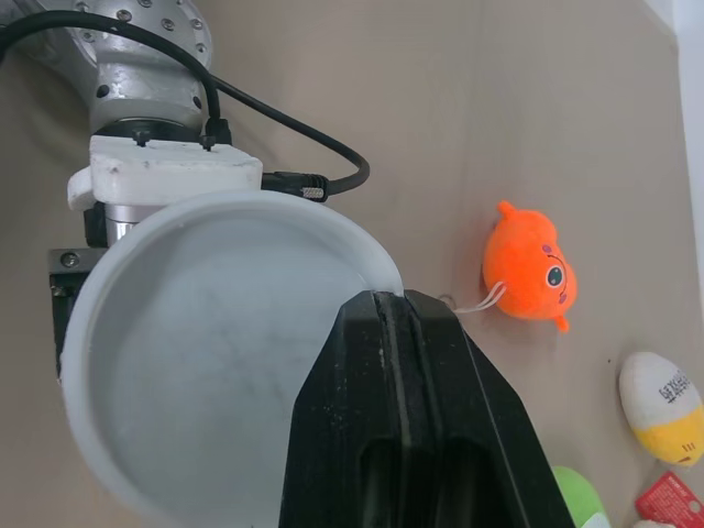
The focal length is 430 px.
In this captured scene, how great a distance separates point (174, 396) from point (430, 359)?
0.059 metres

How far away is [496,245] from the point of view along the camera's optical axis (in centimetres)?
32.4

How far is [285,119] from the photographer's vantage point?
0.831 ft

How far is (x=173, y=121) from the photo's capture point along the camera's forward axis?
0.184 metres

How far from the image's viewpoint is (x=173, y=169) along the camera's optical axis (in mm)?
126

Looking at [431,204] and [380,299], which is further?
[431,204]

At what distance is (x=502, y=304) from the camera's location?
1.040ft

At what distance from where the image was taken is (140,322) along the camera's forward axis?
87 millimetres

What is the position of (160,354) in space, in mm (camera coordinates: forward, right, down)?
(91, -41, 19)

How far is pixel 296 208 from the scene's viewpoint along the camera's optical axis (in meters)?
0.093

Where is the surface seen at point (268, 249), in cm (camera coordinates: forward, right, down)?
(9.7, -1.9, -0.4)

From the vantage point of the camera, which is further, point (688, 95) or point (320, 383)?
point (688, 95)

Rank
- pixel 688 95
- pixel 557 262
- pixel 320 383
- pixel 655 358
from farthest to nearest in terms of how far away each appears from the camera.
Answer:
pixel 688 95, pixel 655 358, pixel 557 262, pixel 320 383

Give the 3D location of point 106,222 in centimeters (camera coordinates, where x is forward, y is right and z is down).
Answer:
(13.5, -7.9, -1.3)

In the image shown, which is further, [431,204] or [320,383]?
[431,204]

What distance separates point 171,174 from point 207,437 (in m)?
0.075

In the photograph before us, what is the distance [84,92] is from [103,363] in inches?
6.29

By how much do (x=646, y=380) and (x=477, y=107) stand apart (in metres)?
0.301

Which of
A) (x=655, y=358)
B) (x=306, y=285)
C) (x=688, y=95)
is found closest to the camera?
(x=306, y=285)

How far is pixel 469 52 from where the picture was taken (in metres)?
0.395

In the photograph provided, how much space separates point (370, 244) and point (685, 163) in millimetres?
729

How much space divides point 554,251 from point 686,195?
447 millimetres

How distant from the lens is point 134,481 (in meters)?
0.080
